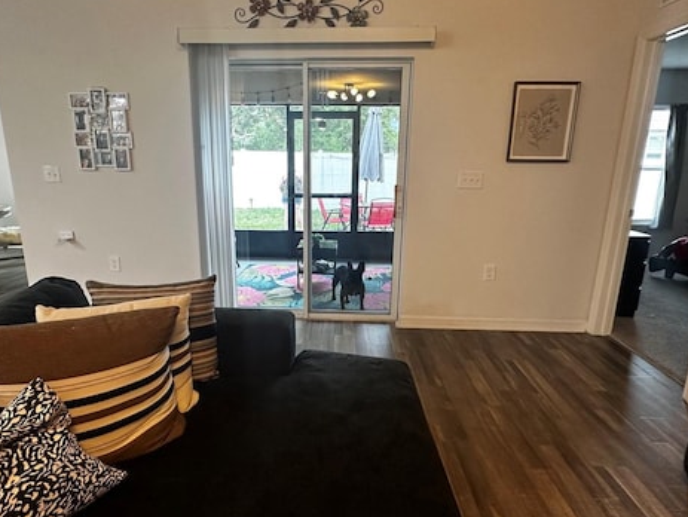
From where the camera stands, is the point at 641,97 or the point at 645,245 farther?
the point at 645,245

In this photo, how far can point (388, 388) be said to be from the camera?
1.51 meters

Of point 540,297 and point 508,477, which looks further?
point 540,297

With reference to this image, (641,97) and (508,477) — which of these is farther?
(641,97)

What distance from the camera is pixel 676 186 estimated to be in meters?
5.27

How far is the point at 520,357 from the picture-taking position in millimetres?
2724

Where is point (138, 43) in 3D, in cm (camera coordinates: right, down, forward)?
(-146, -153, 260)

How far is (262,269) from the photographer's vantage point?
4.04 meters

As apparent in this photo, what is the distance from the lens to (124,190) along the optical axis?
2.87m

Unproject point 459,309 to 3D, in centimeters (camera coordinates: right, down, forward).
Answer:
(91, 40, 314)

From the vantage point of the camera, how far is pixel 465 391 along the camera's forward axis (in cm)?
230

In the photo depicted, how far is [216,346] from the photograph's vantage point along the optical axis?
1.55 m

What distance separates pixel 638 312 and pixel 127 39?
4.66 meters

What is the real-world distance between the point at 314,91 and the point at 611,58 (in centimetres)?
205

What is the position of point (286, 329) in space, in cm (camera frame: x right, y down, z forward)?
(-25, 29, 162)

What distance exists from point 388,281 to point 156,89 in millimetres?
2344

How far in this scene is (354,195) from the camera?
311 centimetres

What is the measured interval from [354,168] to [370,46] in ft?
2.85

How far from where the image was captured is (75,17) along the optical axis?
2531mm

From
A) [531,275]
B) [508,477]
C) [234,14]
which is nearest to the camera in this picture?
[508,477]

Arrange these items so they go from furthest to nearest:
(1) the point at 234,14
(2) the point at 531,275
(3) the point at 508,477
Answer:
(2) the point at 531,275, (1) the point at 234,14, (3) the point at 508,477

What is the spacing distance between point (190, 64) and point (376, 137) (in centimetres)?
146

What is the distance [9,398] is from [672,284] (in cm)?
550
